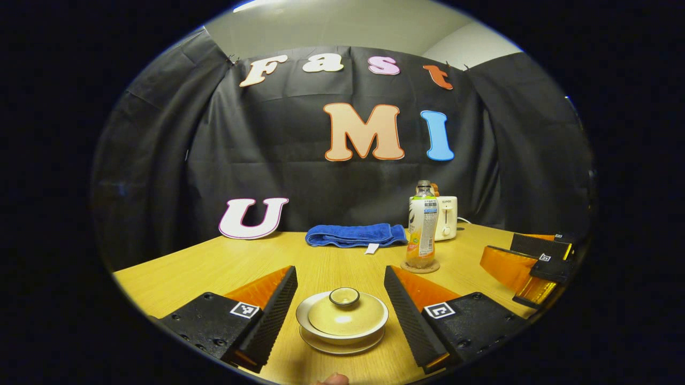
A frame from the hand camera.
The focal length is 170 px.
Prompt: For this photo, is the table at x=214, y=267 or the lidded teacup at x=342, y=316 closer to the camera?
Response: The nearer one is the lidded teacup.

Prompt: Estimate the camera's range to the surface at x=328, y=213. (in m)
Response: Roughly 0.797 m from the viewpoint.

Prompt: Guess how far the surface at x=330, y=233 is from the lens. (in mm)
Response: Estimated at 565 mm.

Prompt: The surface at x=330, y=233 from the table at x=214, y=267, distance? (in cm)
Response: Looks like 38.4 cm.

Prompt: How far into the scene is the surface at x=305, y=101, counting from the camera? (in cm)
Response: Its depth is about 71.2 cm.

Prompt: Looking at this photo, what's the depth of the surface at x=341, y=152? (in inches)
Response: 28.5 in from the camera.

